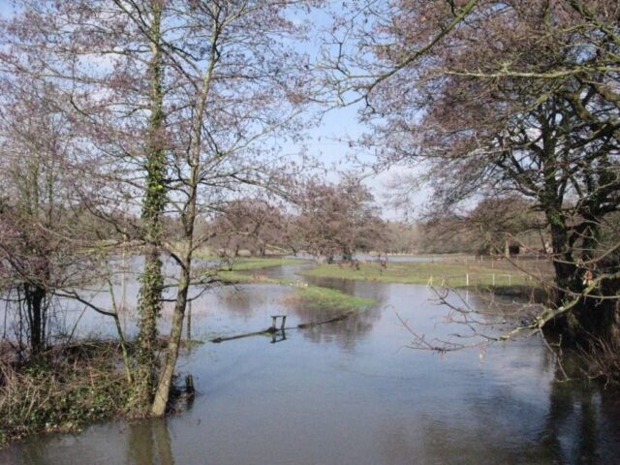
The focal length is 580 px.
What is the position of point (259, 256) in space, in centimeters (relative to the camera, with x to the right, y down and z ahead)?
(-106, 49, 1216)

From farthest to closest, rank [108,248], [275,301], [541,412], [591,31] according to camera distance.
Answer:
[275,301] → [541,412] → [108,248] → [591,31]

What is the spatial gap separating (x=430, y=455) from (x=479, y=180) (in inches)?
280

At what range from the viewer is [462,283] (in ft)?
126

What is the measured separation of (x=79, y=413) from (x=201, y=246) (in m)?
3.55

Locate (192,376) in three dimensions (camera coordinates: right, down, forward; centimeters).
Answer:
(-254, 311, 1264)

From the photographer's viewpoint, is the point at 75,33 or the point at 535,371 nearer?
the point at 75,33

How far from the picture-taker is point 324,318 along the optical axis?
23.8 metres

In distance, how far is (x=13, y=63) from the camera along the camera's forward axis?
9625 mm

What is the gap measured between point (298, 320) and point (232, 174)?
527 inches

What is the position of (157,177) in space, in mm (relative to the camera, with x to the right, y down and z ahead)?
(-2731, -980, 10469)

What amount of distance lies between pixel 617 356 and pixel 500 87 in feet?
27.0

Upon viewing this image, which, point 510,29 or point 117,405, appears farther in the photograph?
point 117,405

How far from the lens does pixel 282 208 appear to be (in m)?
10.7

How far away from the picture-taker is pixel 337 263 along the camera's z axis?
1112 cm

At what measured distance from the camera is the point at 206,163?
1038 centimetres

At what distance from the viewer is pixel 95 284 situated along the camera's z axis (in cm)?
1024

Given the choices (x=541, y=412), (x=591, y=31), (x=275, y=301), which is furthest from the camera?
(x=275, y=301)

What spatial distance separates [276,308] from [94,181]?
57.2ft

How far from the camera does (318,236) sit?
34.2ft

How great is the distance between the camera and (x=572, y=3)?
660 cm

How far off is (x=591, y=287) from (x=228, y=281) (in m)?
6.55
